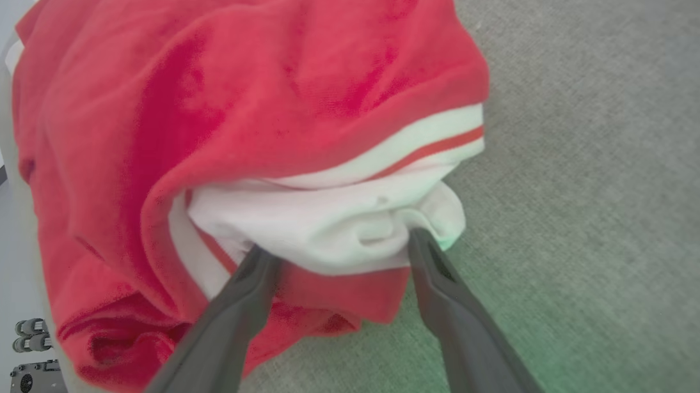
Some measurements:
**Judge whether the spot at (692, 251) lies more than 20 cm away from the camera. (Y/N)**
N

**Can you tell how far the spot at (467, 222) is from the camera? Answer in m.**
0.117 m

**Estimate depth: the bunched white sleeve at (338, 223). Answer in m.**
0.079 m

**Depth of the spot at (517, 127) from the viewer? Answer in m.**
0.123 m

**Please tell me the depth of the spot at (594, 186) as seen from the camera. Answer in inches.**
4.4 in

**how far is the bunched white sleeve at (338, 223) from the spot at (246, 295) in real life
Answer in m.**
0.028 m

